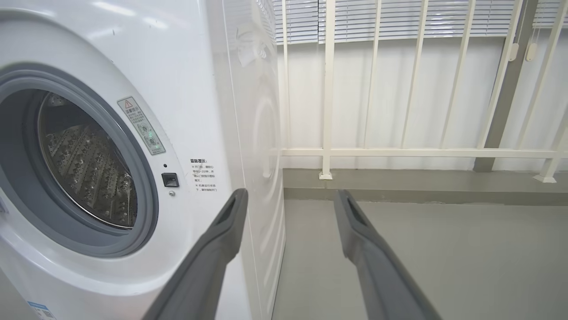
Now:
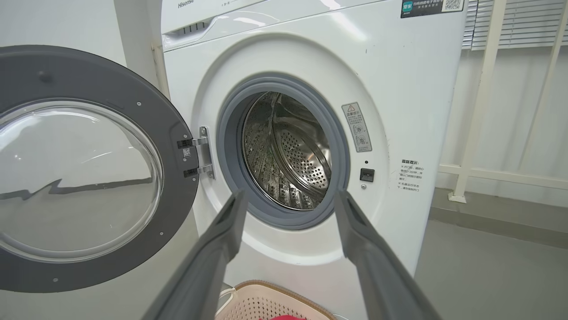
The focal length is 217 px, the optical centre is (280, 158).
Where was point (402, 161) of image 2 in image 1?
[190, 160]
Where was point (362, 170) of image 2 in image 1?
[163, 175]
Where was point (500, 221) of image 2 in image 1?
[359, 189]
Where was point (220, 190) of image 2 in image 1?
[23, 227]
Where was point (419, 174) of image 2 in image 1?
[211, 173]
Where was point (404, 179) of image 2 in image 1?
[199, 180]
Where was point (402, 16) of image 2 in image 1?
out of view
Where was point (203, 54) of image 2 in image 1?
out of view
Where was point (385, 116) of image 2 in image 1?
[158, 110]
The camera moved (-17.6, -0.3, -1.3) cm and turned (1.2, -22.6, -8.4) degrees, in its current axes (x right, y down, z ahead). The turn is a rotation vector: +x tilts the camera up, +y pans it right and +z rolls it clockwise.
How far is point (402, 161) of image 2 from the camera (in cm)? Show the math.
Match in image 1: (190, 160)
Lens distortion: small
Corrected for the turn = (190, 160) rotated by (-1.2, 22.6, 8.4) degrees = (280, 158)
Parallax in x = 280 - 402 = -122 px
Pixels from centre = 280 - 280 = 0 px
Depth = (focal length · move right - pixels from centre · move ahead) / parallax = (217 · (-17.6) - 0 · (-1.3)) / (-122) = (-3819.2 - 0) / (-122) = -3819.2 / (-122) = 31.3 cm
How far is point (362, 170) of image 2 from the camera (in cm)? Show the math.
Match in image 1: (163, 175)
Lens distortion: small
Corrected for the turn = (163, 175) rotated by (-1.2, 22.6, 8.4) degrees = (257, 168)
Parallax in x = 257 - 362 = -105 px
Pixels from centre = 257 - 280 = -23 px
Depth = (focal length · move right - pixels from centre · move ahead) / parallax = (217 · (-17.6) - (-23) · (-1.3)) / (-105) = (-3819.2 - 29.9) / (-105) = -3849.1 / (-105) = 36.7 cm
